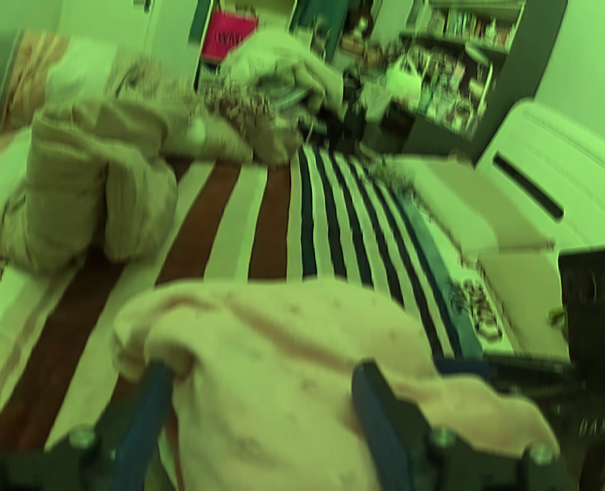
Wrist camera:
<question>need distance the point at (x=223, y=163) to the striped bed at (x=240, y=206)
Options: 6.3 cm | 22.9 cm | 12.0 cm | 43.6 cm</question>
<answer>22.9 cm</answer>
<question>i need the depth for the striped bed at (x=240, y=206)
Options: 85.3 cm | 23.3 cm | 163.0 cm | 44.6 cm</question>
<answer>85.3 cm</answer>
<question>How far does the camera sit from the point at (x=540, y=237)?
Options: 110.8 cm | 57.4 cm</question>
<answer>110.8 cm</answer>
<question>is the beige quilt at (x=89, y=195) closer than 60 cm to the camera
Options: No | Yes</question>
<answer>Yes</answer>
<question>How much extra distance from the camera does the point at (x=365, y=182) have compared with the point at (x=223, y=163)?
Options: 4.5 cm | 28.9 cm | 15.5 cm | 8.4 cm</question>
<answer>28.9 cm</answer>
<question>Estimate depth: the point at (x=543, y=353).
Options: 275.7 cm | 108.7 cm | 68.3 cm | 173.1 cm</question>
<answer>68.3 cm</answer>
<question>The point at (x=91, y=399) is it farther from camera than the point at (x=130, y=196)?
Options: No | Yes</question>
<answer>No</answer>
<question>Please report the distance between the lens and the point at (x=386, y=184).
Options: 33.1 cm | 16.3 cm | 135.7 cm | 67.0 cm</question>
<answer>135.7 cm</answer>
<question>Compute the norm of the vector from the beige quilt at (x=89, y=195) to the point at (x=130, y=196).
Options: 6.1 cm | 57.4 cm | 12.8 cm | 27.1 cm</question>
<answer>6.1 cm</answer>
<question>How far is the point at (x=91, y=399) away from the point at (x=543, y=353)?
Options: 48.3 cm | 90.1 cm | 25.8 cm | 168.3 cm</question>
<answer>90.1 cm</answer>
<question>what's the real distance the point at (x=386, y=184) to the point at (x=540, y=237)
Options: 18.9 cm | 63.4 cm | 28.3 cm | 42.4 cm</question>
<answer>63.4 cm</answer>
